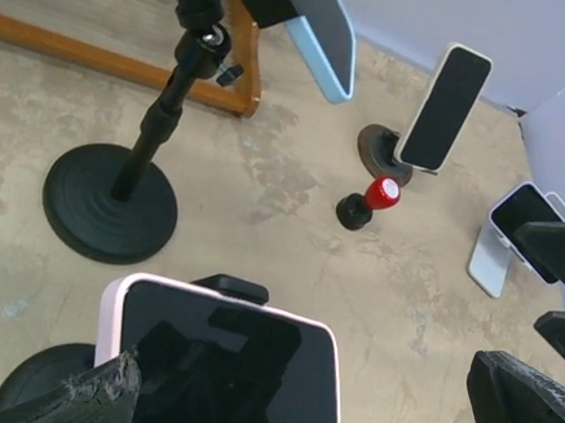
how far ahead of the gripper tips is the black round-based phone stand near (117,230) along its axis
approximately 25.7 cm
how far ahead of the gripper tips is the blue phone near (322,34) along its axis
approximately 21.5 cm
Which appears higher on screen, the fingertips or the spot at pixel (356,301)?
the spot at pixel (356,301)
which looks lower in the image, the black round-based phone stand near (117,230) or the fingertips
the fingertips
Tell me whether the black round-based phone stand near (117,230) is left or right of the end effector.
left
